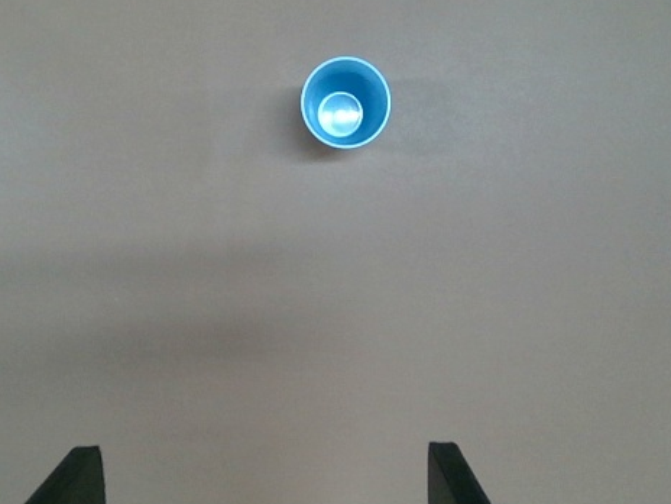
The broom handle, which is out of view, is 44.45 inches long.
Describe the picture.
A blue cup sits on a plain greyish-beige surface, with two dark gripper fingers at the bottom edge of the view.
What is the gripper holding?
The gripper isn't holding anything.
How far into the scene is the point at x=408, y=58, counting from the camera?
About 59.1cm
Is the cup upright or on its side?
The cup is upright.
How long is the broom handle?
The broom handle is 44.45 inches long.
